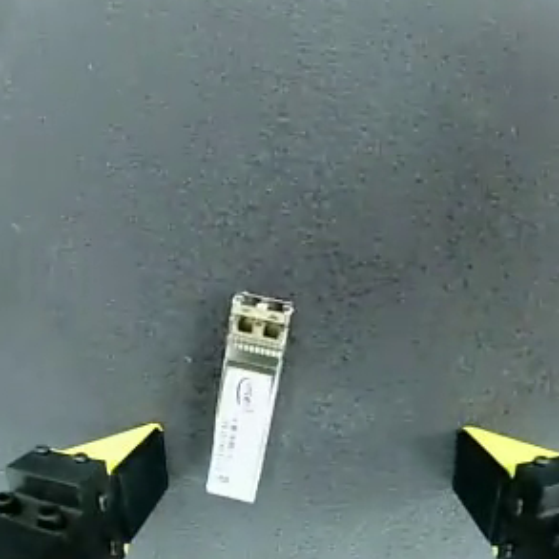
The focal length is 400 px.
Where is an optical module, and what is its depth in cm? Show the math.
Pixel: (248, 422)
Edge pixels: (220, 392), (274, 402)
Size in pixels = √((274 - 220)² + (402 - 392)²) = 55 px
Real size ≈ 1.3 cm
Depth = focal length · real size / size in pixels = 400 · 1.3 / 55 = 9.5 cm
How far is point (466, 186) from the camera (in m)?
0.097
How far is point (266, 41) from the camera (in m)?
0.095
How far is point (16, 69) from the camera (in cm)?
9.6
